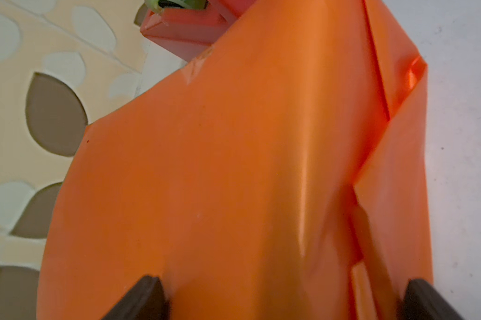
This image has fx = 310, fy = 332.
Question: After a 4.6 cm push forward along its pointing axis, is the end effector still shy of the paper at (x=228, y=159)? (yes/no)
Answer: No.

